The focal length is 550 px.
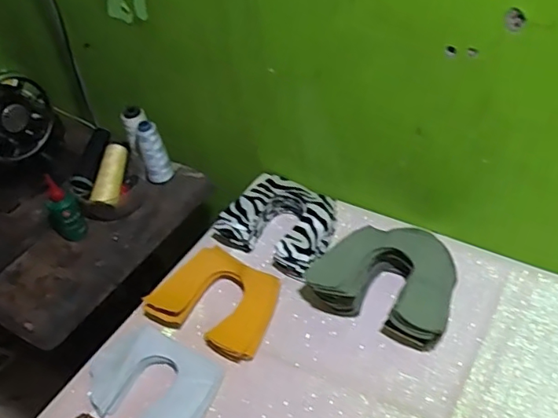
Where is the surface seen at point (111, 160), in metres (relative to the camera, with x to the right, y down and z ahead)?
(-0.279, -0.080, 0.914)

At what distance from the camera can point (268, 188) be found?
84.7 centimetres

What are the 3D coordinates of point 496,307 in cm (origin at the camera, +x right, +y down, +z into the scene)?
(28.0, 12.7, 70.8)

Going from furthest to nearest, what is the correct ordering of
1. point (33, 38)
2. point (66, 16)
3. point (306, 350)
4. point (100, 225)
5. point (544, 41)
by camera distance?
point (33, 38) → point (66, 16) → point (100, 225) → point (306, 350) → point (544, 41)

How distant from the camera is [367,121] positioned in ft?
2.496

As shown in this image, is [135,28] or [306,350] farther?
[135,28]

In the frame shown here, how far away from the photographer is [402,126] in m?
0.730

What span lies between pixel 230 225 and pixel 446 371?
1.154 feet

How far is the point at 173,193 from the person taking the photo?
96.0 centimetres

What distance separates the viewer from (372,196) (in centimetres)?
83.6

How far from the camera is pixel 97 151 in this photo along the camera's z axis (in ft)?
3.051

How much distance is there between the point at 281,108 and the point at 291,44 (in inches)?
4.74

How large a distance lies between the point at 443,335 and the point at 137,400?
1.266ft

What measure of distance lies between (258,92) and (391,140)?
22.8 cm

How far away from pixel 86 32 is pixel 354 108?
550mm

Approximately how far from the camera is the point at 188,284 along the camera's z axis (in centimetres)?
76.8

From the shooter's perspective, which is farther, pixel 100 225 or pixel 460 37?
pixel 100 225

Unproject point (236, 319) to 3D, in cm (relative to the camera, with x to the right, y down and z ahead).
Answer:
(-5.7, 14.7, 73.2)

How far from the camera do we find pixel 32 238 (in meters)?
0.889

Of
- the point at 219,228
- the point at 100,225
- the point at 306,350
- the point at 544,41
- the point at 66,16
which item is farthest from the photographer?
the point at 66,16

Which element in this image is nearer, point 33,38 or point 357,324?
point 357,324

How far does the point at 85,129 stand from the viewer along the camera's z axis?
1.062 meters

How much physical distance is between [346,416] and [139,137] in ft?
1.828
